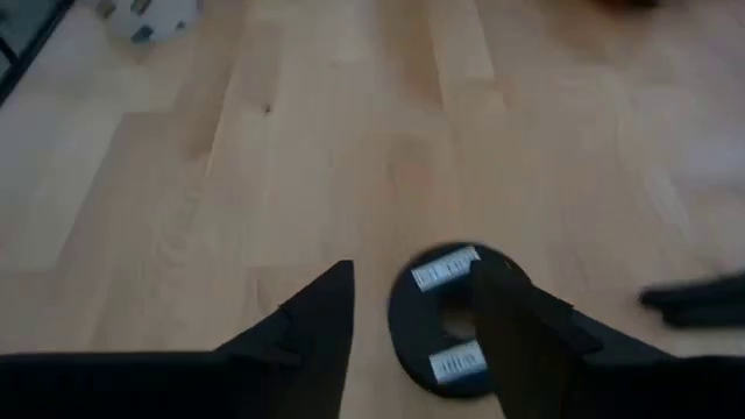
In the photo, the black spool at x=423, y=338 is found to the right of the gripper.
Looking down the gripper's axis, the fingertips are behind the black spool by 4.0 centimeters.
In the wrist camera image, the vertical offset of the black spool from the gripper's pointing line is 5.4 centimeters down.
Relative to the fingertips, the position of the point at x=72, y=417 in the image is lower.
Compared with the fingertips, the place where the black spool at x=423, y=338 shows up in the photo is lower.
